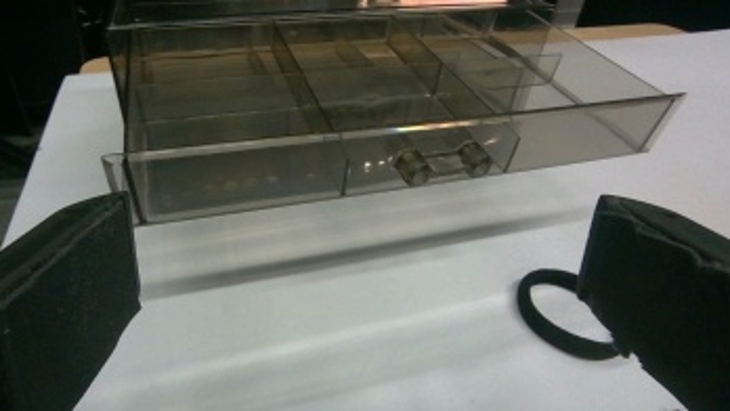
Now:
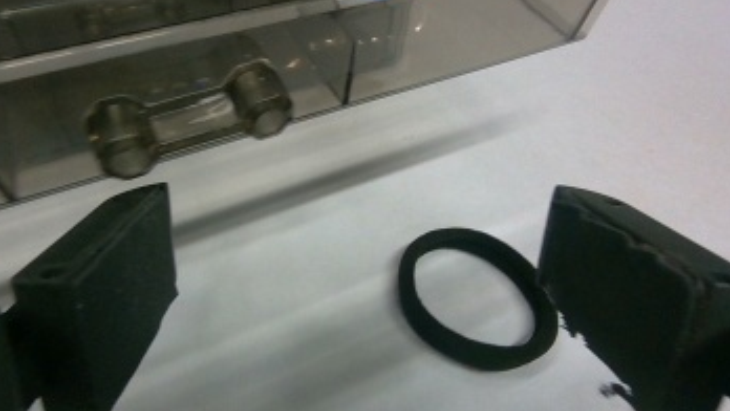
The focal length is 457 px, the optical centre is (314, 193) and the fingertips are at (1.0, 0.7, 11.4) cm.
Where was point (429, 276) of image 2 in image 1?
[542, 298]
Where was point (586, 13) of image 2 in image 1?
[648, 137]
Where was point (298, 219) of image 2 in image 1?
[443, 253]
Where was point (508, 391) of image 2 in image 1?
[598, 373]
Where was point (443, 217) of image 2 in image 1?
[545, 263]
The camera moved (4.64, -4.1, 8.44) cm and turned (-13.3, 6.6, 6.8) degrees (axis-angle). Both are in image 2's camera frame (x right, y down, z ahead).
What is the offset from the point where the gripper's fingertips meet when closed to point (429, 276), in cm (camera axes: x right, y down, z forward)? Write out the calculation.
Same point in image 1: (542, 298)
Lens distortion: small
Without the rotation = (542, 298) rotated by (13.3, -6.6, -6.8) degrees = (480, 165)
Shift in y = 165 - 276 = -111 px
Pixels from centre = 165 - 193 = -28 px
Depth = (focal length * move down - pixels from centre * move ahead) / shift = (457 * (-4.1) - (-28) * 8.44) / (-111) = (-1873.7 - (-236.32)) / (-111) = -1637.38 / (-111) = 14.8 cm
Right of the camera = (x - centre x) * depth / focal length = (429 - 314) * 14.8 / 457 = 3.7 cm
Down from the camera = (y - centre y) * depth / focal length = (276 - 193) * 14.8 / 457 = 2.7 cm
From the fingertips = (right, down, depth) - fingertips = (3.7, 2.7, 14.8) - (1.0, 0.7, 11.4) = (2.7, 2.0, 3.4) cm
Between the fingers? no
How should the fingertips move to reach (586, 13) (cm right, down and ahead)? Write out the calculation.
Same point in image 1: (648, 137)
Lens distortion: small, but the shift is too small to rely on once the turn is undone
Depth by eye ≈ 12.1 cm
Right of the camera = (x - centre x) * depth / focal length = (586 - 314) * 12.1 / 457 = 7.2 cm
Down from the camera = (y - centre y) * depth / focal length = (13 - 193) * 12.1 / 457 = -4.8 cm
From the fingertips = (right, down, depth) - fingertips = (7.2, -4.8, 12.1) - (1.0, 0.7, 11.4) = (6.2, -5.5, 0.7) cm
Between the fingers? no
